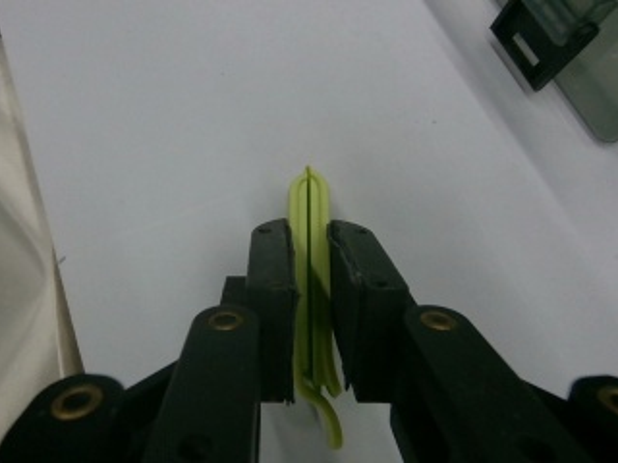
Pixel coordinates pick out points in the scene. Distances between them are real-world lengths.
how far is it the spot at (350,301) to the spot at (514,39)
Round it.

0.11 m

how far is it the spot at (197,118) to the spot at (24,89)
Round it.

0.06 m

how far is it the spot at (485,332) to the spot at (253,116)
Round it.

0.09 m

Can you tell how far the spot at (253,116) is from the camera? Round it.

0.14 m

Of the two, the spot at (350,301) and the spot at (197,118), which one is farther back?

The spot at (197,118)

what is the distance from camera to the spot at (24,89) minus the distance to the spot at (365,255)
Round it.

0.05 m

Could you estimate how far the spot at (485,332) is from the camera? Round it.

0.12 m

